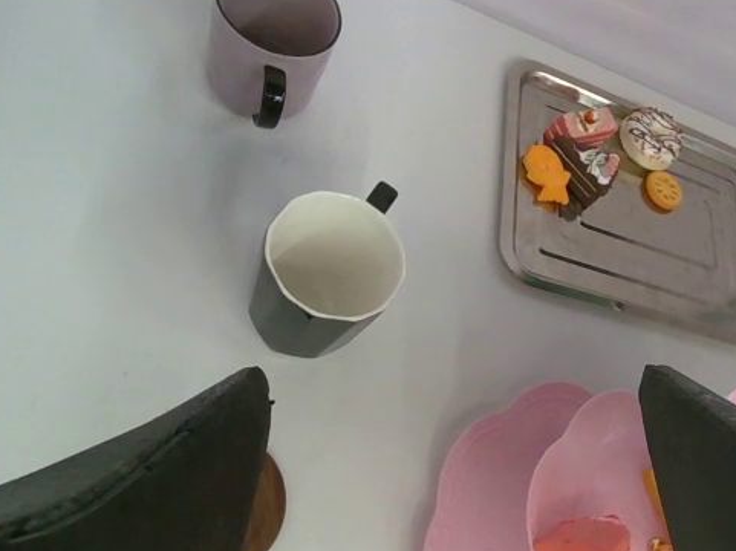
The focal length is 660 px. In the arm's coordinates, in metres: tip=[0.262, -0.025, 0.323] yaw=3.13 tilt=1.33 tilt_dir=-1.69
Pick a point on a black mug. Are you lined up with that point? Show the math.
Black mug: at (331, 274)
Where the gripper would land if lowered straight down: (246, 520)
Gap right in the image ≈ 0.031 m
Gap up in the image ≈ 0.162 m
Image right, in the arm's axes = (cos(yaw), sin(yaw)) = (cos(3.13), sin(3.13)) = (-1.000, 0.012)
Image up, in the arm's axes = (-sin(yaw), cos(yaw)) = (-0.012, -1.000)
Move = gap right * image right + gap up * image up = 0.031 * (-1.000, 0.012) + 0.162 * (-0.012, -1.000) = (-0.033, -0.162) m
New position = tip + move = (0.262, -0.025) + (-0.033, -0.162) = (0.229, -0.187) m
Distance to move = sqrt((-0.033)^2 + (-0.162)^2) = 0.165 m
Lined up (within 0.02 m)? 0.165 >= 0.02, so no
